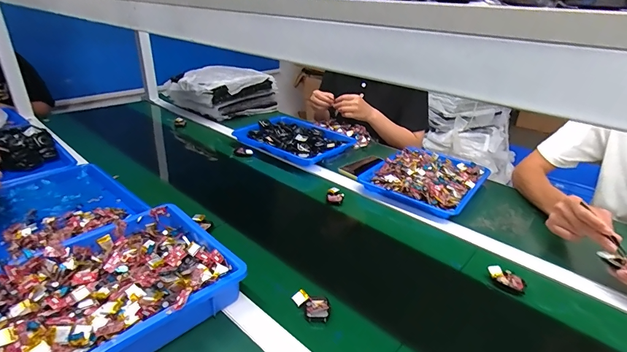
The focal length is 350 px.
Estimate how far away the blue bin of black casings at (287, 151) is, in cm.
105.9
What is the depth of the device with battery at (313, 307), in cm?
53.5
